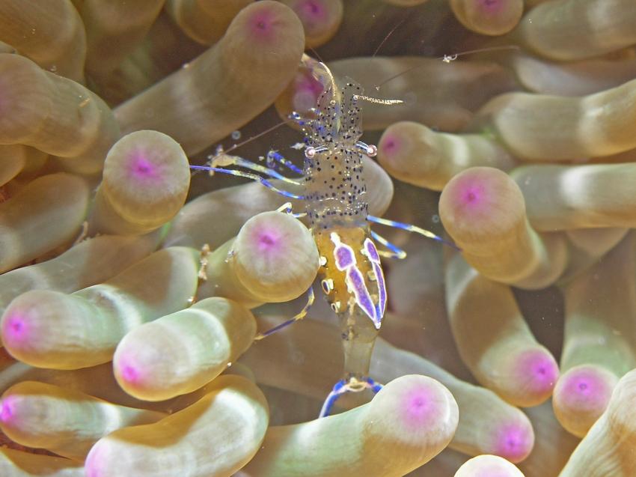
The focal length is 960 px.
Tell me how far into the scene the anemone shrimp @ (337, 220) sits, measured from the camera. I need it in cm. approx. 6.9 cm
